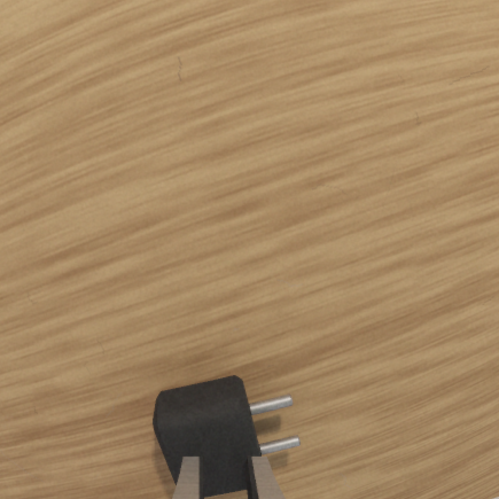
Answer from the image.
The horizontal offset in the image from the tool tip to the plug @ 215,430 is 0.3 centimetres to the left.
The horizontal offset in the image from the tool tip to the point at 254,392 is 1.2 centimetres to the right.
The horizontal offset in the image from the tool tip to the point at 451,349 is 9.3 centimetres to the right.
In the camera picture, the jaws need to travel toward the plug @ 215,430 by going up.
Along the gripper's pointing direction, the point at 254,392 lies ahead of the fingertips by 2.8 centimetres.
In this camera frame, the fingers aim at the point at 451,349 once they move up.
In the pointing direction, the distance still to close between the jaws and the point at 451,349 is 2.8 centimetres.
